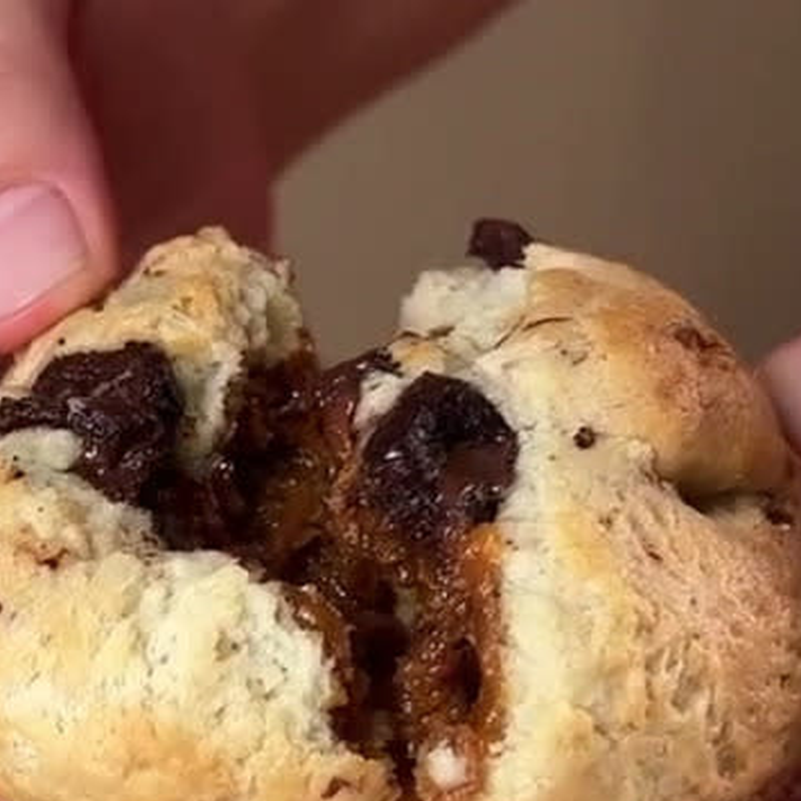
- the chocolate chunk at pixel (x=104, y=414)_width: 18 millimeters
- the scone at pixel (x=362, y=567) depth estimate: 372 millimeters
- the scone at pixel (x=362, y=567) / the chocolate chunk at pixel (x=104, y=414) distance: 30 millimeters
